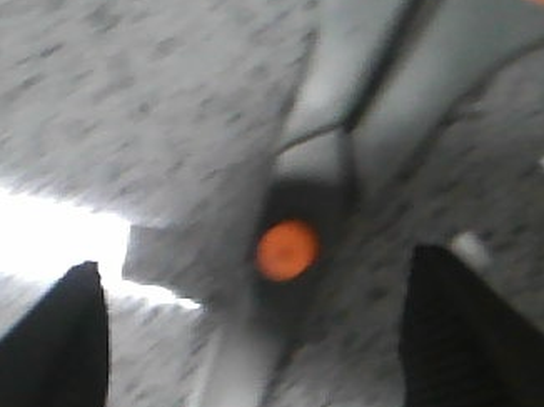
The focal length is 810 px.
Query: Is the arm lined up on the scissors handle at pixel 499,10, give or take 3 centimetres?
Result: No.
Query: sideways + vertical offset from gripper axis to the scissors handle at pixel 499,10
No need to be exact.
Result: You'd move 4 centimetres right and 3 centimetres up.
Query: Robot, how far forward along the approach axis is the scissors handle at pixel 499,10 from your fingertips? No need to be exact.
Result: Around 4 centimetres forward.
